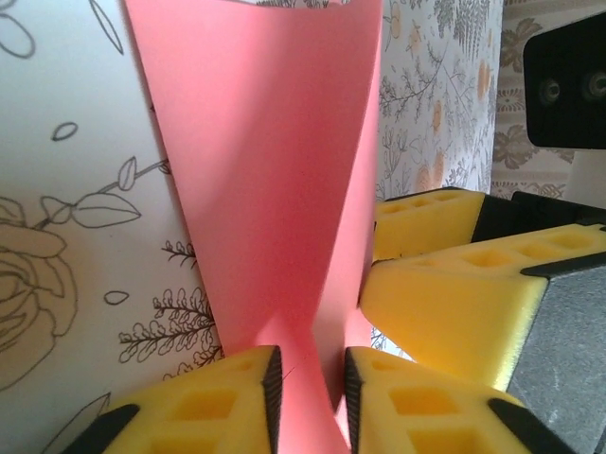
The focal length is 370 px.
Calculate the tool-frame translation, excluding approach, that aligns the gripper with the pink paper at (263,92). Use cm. Left: 1.1 centimeters, up: 6.3 centimeters
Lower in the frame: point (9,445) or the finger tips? Point (9,445)
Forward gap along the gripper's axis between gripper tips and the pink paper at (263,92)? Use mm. Around 18 millimeters
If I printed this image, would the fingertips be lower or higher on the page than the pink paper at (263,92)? Lower
